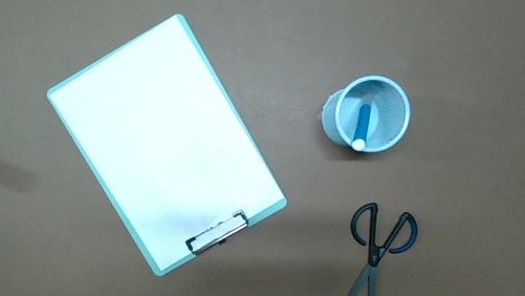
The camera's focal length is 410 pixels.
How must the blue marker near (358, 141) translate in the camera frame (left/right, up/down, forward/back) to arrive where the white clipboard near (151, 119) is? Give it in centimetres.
left: 26.5 cm / up: 4.4 cm / forward: 10.7 cm
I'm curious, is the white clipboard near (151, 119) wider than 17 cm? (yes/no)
yes
